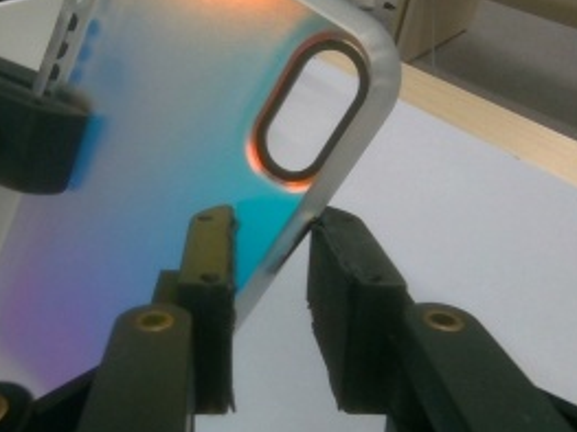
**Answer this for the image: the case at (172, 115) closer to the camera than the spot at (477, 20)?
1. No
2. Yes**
2. Yes

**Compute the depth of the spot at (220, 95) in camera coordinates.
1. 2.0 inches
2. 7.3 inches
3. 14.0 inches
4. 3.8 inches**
4. 3.8 inches

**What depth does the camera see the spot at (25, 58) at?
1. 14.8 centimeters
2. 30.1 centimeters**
2. 30.1 centimeters

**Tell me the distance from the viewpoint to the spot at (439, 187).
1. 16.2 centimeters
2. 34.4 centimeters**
2. 34.4 centimeters

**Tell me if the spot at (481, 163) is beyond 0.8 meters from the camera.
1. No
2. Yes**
1. No

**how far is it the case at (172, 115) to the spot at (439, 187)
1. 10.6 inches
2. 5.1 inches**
1. 10.6 inches

